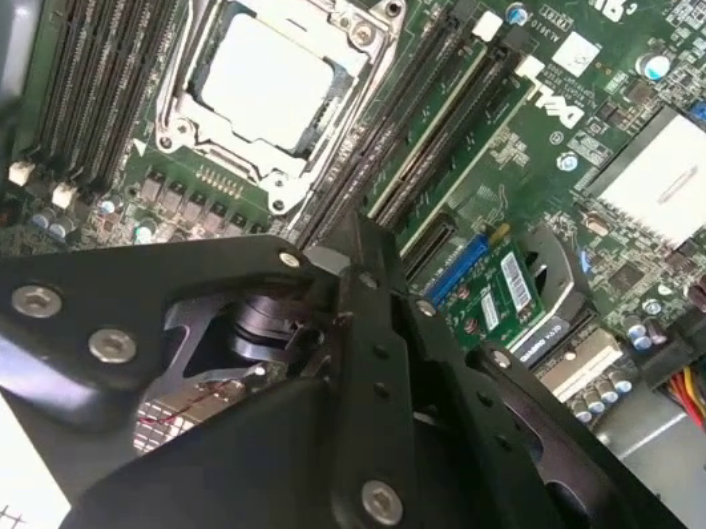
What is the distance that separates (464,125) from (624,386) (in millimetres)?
161

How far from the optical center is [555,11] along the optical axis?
0.629 feet

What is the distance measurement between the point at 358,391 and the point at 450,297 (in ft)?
0.54

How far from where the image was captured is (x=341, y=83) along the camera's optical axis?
0.20m

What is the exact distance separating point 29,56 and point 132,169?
0.195 feet

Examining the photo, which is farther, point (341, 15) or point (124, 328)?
point (341, 15)

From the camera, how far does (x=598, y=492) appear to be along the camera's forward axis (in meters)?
0.10

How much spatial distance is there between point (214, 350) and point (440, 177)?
0.14 m

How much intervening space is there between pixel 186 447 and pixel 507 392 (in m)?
0.07

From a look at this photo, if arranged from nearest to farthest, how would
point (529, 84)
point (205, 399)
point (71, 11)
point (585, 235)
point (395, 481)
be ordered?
point (395, 481) → point (529, 84) → point (71, 11) → point (585, 235) → point (205, 399)

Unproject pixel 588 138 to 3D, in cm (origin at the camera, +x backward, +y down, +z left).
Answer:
(-21.5, -5.0, -9.4)

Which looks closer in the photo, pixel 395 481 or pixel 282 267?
pixel 395 481

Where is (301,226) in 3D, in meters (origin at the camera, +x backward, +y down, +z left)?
(-0.245, -0.017, 0.024)

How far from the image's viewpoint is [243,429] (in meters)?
0.07

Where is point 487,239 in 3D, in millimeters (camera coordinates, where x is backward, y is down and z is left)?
(-238, -11, -60)

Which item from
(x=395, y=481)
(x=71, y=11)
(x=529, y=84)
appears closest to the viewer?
(x=395, y=481)

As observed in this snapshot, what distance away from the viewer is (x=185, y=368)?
0.10 meters

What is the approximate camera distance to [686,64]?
19.8 cm

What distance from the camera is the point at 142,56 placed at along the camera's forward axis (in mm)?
206

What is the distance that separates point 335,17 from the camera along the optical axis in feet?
0.64

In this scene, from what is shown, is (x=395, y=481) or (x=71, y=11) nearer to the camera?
(x=395, y=481)

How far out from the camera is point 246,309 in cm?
11.2

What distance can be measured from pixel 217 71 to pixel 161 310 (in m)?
0.15
